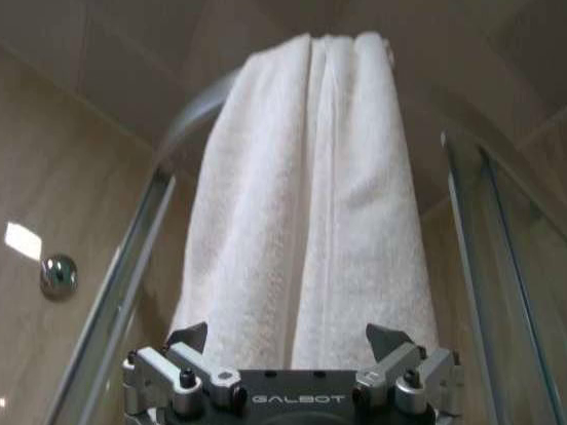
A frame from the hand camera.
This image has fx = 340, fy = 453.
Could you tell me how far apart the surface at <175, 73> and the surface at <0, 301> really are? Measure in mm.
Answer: 637
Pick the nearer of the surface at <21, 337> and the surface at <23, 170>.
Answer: surface at <21, 337>
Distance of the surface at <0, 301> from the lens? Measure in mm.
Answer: 789
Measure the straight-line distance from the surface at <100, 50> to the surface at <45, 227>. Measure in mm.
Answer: 416
